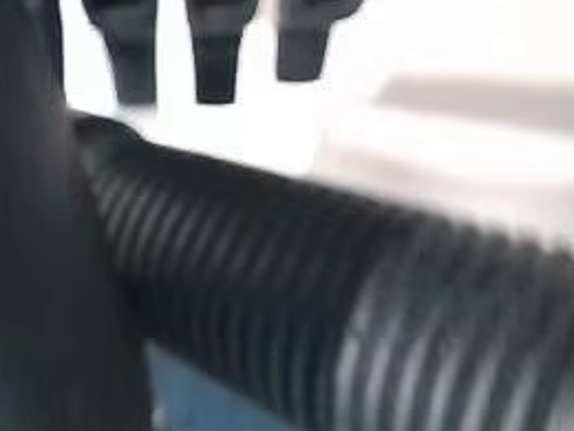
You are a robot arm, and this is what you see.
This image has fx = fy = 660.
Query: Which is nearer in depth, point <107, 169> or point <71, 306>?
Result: Point <71, 306>.
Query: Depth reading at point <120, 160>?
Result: About 3.7 inches.
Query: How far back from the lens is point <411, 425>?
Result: About 2.9 inches.
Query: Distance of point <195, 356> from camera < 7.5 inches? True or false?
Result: True.
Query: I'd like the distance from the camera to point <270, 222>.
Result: About 3.3 inches.
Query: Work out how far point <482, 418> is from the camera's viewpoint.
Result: About 2.9 inches.
